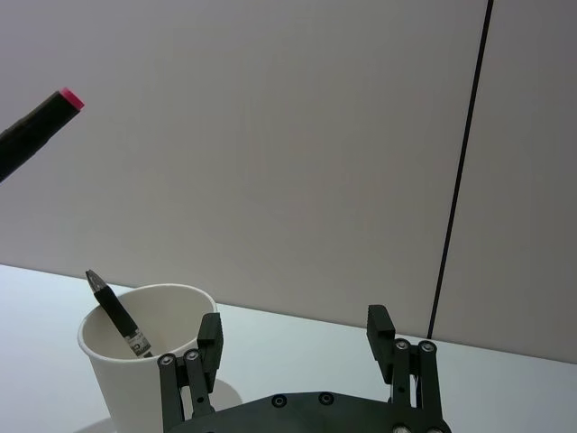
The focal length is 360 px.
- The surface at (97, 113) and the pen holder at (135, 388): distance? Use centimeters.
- Roughly 32.2cm.
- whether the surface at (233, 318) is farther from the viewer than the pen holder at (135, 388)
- yes
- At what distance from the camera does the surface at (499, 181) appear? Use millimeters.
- About 311mm from the camera.
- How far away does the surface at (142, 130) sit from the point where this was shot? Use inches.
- Maybe 15.7in.
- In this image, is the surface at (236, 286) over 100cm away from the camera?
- no
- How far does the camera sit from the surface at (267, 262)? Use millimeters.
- Approximately 416mm.
